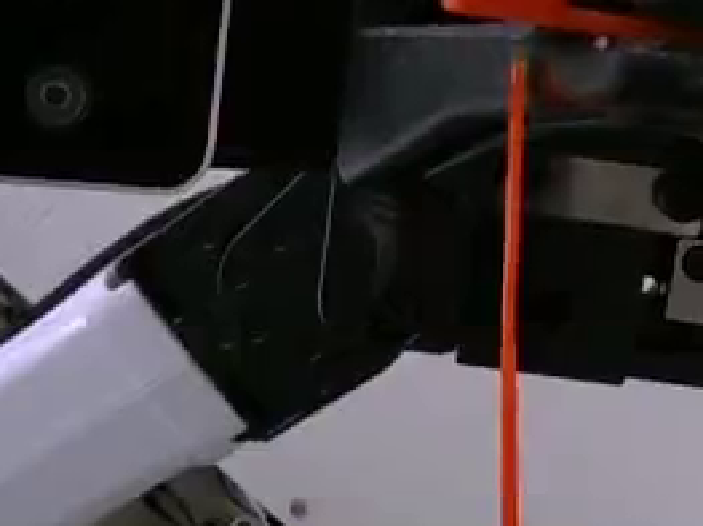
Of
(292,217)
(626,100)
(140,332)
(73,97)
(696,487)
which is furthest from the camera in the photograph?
(696,487)

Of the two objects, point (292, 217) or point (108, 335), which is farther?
point (108, 335)

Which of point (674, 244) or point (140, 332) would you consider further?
point (140, 332)

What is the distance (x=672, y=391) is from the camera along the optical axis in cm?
80.9

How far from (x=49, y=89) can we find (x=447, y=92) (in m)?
0.06

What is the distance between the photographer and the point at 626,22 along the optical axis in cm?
7.3

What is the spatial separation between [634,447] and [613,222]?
725 mm

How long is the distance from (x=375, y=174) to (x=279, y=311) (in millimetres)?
120

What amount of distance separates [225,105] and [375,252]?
0.102 feet

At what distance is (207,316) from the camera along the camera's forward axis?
259 mm

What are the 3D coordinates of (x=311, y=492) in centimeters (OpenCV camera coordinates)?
(-3.1, 18.9, 87.7)

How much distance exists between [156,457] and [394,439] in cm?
58.2

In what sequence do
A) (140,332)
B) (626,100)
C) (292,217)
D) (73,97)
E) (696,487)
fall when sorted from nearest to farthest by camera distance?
(626,100), (73,97), (292,217), (140,332), (696,487)

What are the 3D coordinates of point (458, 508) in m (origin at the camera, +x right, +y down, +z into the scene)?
(0.089, 0.201, 0.856)

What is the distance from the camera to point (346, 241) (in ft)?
0.50

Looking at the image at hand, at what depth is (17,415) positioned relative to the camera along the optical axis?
29.8cm

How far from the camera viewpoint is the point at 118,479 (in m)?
0.29

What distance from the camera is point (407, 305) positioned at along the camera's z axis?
151mm

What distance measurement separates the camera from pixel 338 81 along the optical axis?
0.516ft

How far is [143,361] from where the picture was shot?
272mm

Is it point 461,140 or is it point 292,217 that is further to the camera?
point 292,217

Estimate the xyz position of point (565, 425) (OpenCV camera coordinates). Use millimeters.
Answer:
(172, 131, 827)

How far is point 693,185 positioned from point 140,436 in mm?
186
